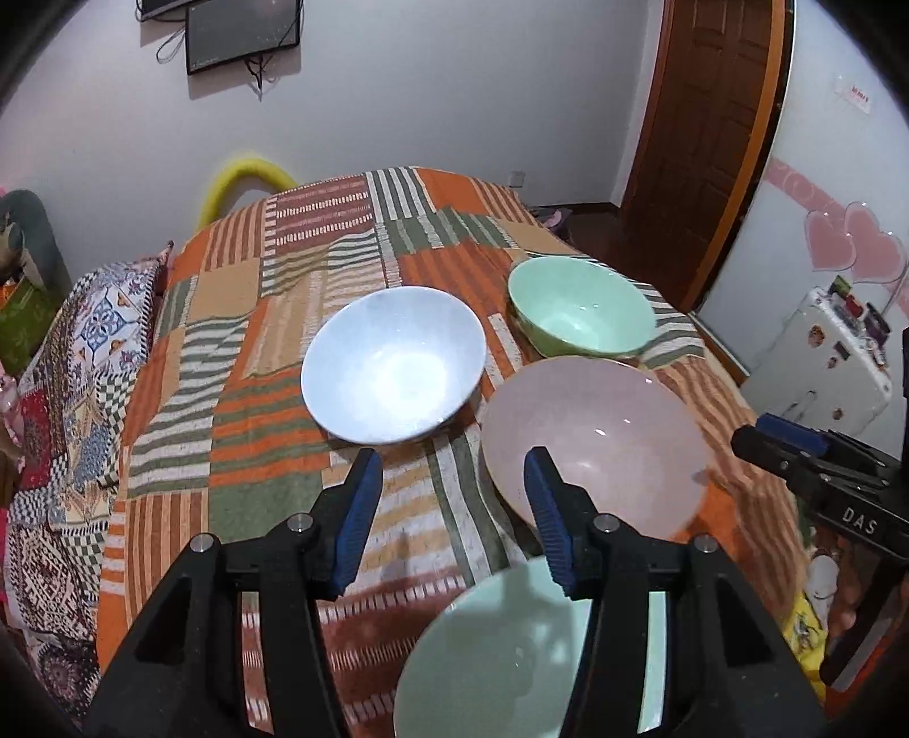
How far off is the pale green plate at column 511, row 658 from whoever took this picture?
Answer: Estimated at 0.150 meters.
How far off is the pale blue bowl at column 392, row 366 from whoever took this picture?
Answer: Estimated at 0.301 meters.
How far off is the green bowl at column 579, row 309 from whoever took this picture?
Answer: Estimated at 0.349 meters.
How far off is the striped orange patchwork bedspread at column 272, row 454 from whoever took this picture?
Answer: Estimated at 0.250 meters.
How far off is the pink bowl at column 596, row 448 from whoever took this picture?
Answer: Estimated at 0.247 meters.
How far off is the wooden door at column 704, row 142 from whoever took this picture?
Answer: Estimated at 1.202 meters.
